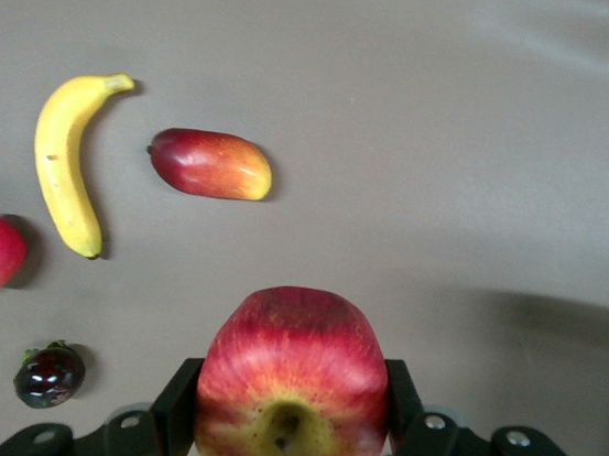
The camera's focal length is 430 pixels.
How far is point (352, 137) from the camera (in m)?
0.454
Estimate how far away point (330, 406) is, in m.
0.127
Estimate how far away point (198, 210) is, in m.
0.458
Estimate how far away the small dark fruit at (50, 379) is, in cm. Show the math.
Physical span ≈ 6.0 cm
Opposite edges: (36, 350), (62, 403)
Span in pixels = sqrt((62 - 36)^2 + (403 - 350)^2) = 59 px
Depth = focal length * physical span / span in pixels = 430 * 6.0 / 59 = 43.7 cm
